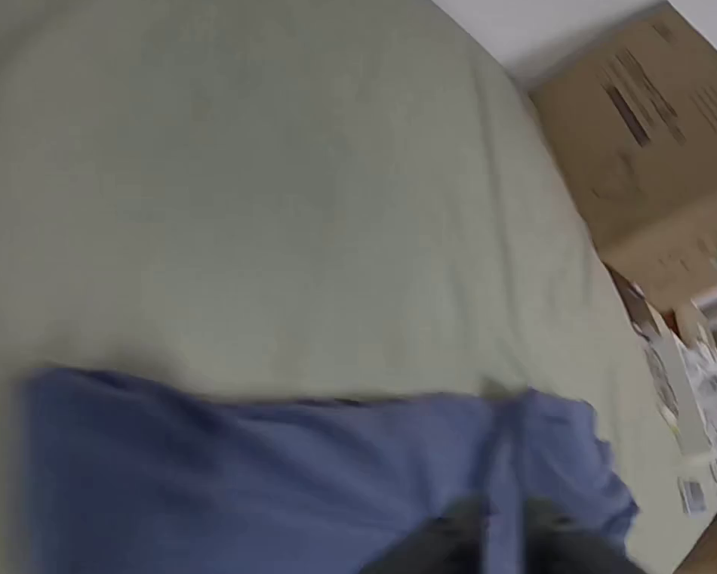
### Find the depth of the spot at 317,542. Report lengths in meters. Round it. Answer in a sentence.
The spot at 317,542 sits 0.18 m from the camera.

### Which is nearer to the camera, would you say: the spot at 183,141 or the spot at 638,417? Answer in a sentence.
Of the spot at 183,141 and the spot at 638,417, the one in front from the camera's view is the spot at 183,141.

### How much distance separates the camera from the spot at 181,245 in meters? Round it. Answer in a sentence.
Along the camera's viewing axis, the spot at 181,245 is 0.22 m out.

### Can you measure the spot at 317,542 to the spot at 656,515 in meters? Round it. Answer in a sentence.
The actual distance between the spot at 317,542 and the spot at 656,515 is close to 0.52 m.

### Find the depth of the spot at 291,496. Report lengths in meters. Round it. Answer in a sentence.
The spot at 291,496 lies at roughly 0.19 m from the camera.

